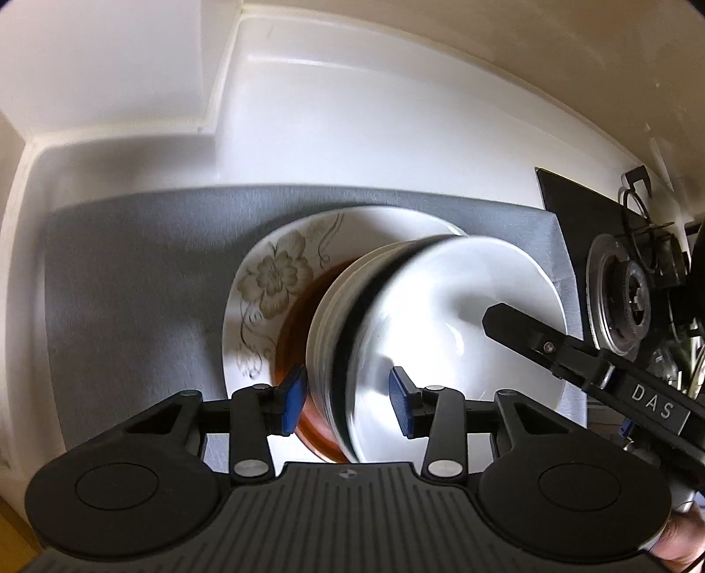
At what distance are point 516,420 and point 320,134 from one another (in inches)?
10.80

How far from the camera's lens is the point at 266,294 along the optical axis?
20.6 cm

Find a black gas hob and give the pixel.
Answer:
[617,282]

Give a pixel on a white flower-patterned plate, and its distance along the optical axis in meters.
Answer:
(273, 282), 0.209 meters

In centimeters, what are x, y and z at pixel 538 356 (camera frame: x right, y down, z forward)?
(10.4, 3.4, 16.1)

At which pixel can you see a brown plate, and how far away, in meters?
[299,318], 0.217 meters

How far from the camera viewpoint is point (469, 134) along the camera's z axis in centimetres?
33.2

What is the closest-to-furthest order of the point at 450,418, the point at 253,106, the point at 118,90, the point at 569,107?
the point at 450,418
the point at 118,90
the point at 253,106
the point at 569,107

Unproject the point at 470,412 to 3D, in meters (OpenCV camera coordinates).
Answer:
(0.038, 0.037, 0.095)

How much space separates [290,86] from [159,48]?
174mm

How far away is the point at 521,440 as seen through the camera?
66 millimetres

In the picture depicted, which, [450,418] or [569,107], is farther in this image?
[569,107]

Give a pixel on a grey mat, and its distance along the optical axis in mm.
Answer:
(131, 273), 200 mm

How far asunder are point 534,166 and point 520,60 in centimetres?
14.3

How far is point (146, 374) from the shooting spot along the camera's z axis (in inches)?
7.66

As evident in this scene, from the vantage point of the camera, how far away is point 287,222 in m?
0.243

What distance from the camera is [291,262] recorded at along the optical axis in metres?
0.215

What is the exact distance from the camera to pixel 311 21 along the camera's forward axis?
0.234 metres

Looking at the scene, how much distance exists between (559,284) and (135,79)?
427 mm

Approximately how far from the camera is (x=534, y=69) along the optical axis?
0.930 feet

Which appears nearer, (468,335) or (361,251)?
(468,335)
